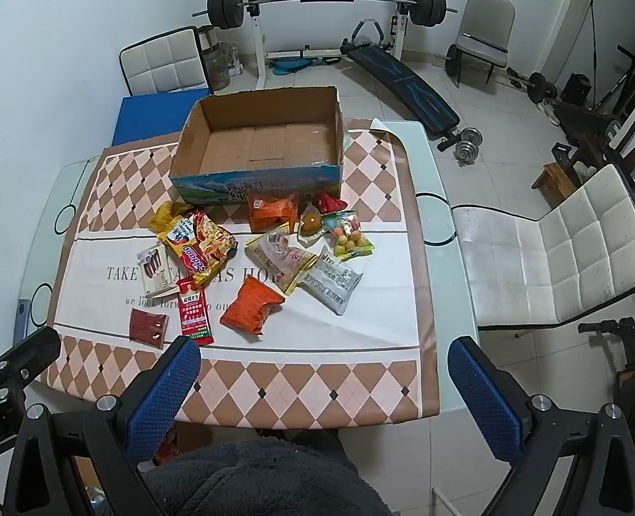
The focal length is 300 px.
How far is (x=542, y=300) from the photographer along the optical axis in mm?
794

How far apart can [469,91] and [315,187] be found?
2065 mm

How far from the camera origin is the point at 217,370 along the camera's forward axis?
19.34 inches

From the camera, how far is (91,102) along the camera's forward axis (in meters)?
0.80

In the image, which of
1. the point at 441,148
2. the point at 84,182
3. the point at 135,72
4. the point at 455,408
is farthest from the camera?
the point at 441,148

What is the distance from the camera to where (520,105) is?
1792mm

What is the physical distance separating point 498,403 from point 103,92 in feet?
4.66

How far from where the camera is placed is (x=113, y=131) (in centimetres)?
98.4

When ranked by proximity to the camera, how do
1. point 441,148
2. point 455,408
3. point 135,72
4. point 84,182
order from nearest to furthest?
point 455,408 < point 84,182 < point 135,72 < point 441,148

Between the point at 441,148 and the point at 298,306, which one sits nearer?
the point at 298,306

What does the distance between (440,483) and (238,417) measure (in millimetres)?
1004

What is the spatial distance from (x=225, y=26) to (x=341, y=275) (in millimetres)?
1769

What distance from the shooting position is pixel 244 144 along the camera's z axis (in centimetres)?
69.0

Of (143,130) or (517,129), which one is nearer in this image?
(143,130)

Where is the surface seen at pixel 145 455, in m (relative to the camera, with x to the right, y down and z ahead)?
(-0.058, 0.066, 0.071)

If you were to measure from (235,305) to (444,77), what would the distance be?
234.0cm

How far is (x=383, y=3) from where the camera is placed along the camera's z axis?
57.47 inches

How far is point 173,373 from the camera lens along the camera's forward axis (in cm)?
9.9

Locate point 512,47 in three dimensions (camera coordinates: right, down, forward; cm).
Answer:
(159.9, -173.5, 159.4)

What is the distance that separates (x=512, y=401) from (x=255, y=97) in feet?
2.41

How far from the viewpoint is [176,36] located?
871 mm

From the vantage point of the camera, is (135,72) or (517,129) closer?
(135,72)

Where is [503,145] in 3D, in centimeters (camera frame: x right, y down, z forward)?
(124.6, -75.2, 161.5)
